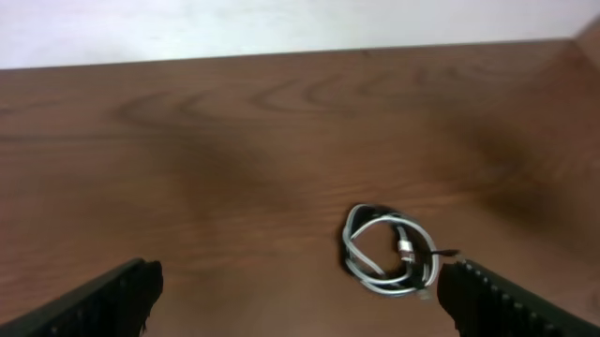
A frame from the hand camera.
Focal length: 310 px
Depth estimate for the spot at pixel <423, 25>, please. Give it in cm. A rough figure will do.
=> Around 61 centimetres.
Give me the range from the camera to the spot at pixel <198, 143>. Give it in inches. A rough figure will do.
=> Somewhere near 17 inches.
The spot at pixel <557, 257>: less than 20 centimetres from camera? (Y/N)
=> N
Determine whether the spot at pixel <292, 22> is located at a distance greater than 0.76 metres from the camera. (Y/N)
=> N
